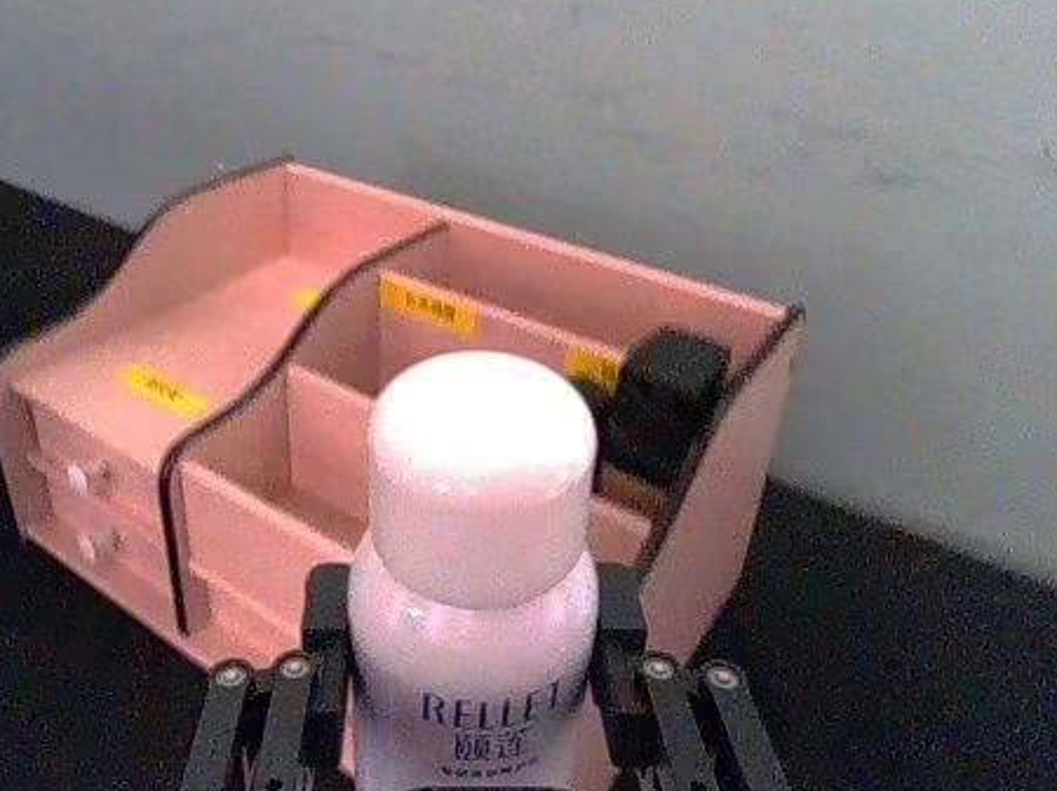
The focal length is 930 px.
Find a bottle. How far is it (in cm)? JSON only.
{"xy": [470, 576], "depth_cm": 12.8}
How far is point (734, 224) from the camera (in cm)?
46.1
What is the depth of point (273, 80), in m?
0.61
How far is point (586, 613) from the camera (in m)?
0.14
